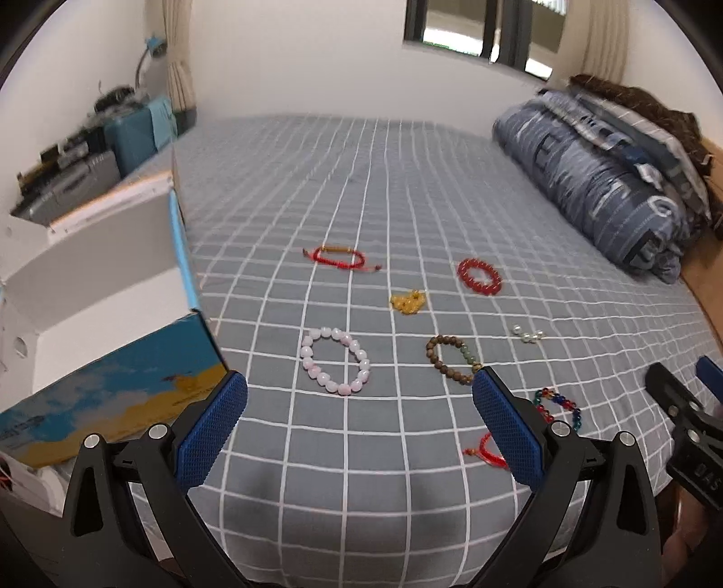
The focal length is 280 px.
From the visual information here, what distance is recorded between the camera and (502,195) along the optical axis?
69.6 cm

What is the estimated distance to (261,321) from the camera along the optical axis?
0.296 m

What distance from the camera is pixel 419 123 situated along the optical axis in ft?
3.293

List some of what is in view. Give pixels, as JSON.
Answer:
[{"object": "brown bead bracelet", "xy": [454, 358]}, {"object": "pink bead bracelet", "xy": [335, 360]}, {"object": "red cord bracelet", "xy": [339, 258]}, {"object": "red bead bracelet", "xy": [480, 276]}]

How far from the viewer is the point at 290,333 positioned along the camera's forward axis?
0.289 meters

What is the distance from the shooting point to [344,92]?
36.98 inches

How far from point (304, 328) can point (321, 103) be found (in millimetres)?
1106

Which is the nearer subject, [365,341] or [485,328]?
[365,341]

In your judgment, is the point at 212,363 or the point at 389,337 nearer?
the point at 212,363

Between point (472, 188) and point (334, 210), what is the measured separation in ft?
1.431

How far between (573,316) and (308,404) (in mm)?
401

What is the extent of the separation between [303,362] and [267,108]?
1211 mm

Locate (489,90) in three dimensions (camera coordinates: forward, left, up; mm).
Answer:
(862, -567, 901)

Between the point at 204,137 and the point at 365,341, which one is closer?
the point at 365,341

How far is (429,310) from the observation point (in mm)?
329

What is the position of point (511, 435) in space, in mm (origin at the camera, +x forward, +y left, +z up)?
(71, -49, -44)

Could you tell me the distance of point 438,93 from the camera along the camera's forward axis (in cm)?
91.6

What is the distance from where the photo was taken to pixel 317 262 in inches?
14.96
